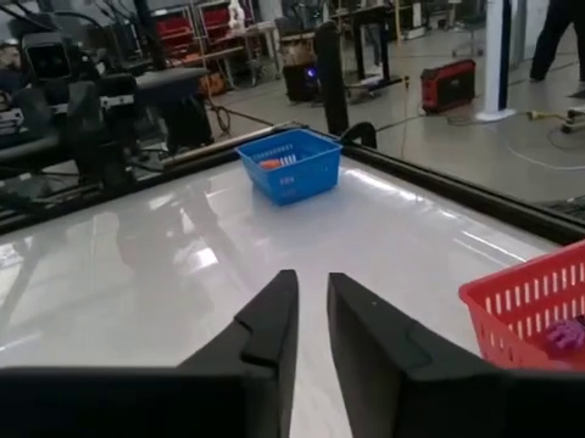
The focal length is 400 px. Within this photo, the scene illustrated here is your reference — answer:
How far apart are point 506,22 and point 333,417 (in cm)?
350.2

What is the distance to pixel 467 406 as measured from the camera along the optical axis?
0.043 metres

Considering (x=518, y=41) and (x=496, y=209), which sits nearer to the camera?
(x=496, y=209)

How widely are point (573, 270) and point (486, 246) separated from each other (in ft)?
0.332

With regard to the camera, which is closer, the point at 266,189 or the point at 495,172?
the point at 266,189

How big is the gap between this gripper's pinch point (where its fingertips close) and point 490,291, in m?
0.181

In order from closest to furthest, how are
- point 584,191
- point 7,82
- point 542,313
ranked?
point 542,313, point 7,82, point 584,191

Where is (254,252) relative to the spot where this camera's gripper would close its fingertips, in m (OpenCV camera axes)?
(-0.046, 0.016, 0.302)

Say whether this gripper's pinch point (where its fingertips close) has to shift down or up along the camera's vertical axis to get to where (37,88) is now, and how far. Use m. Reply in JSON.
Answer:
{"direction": "up", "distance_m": 0.184}

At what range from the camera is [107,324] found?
34.8 cm

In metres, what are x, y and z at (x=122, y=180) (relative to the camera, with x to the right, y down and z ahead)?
(-0.279, -0.063, 0.637)

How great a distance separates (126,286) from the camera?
39.7cm

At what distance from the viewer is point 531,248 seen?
13.86 inches

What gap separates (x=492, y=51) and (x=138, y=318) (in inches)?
135.41

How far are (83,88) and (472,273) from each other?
0.495 metres

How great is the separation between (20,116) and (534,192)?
6.672ft

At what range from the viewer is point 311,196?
52.2 cm

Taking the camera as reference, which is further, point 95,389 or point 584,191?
point 584,191

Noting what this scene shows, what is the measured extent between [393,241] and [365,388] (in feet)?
1.065

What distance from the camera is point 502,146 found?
2.404m

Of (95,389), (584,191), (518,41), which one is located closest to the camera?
(95,389)

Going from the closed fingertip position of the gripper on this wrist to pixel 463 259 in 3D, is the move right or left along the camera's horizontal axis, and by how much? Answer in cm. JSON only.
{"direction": "right", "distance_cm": 14.2}

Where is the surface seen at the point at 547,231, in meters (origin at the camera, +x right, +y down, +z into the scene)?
(0.227, 0.011, 0.363)

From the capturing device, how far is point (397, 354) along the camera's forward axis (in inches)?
2.50

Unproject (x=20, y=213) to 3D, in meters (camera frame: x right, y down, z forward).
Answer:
(-0.430, -0.009, 0.603)

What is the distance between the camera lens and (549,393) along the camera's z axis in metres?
0.036

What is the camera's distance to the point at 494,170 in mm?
2157
